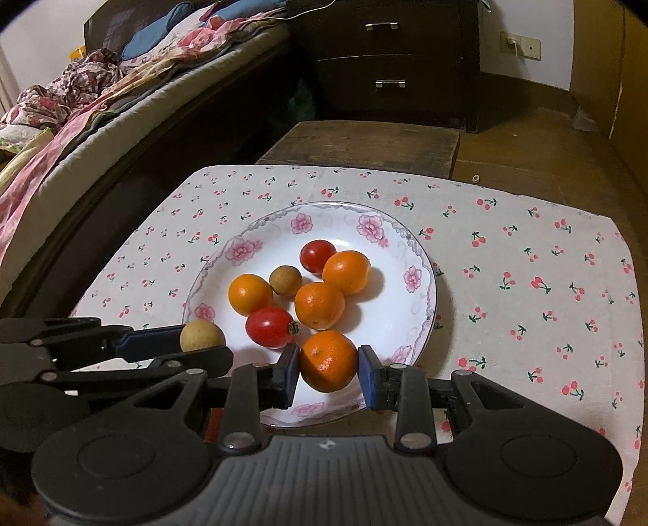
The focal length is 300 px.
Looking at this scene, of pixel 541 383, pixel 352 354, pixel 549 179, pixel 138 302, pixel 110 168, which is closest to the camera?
pixel 352 354

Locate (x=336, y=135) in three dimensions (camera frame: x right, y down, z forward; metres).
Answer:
(0.015, -0.226, 0.431)

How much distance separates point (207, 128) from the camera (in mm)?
550

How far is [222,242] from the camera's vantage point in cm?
31.5

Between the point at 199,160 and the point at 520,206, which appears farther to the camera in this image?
the point at 199,160

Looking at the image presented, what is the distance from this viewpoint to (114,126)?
345mm

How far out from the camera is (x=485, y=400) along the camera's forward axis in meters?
0.07

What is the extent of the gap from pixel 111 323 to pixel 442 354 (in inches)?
13.11

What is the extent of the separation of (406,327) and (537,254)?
14.5 cm

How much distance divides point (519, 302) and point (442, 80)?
2.761 ft

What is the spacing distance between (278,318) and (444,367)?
0.12 m

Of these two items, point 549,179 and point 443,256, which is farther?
point 549,179

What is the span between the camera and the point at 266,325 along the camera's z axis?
201 millimetres

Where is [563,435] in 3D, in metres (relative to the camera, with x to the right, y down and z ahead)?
(0.055, 0.036, 0.047)

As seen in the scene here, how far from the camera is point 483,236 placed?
24.1 centimetres

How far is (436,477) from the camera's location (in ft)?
0.15

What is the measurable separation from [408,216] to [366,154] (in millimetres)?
153

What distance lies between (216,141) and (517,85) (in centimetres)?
120.3

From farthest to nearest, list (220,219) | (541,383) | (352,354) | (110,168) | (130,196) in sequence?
(130,196), (110,168), (220,219), (541,383), (352,354)

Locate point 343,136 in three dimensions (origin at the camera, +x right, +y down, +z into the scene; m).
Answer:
(0.025, -0.219, 0.422)

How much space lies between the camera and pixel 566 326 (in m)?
0.17

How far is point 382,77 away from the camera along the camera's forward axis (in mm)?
779

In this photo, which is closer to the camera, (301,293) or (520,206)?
(301,293)
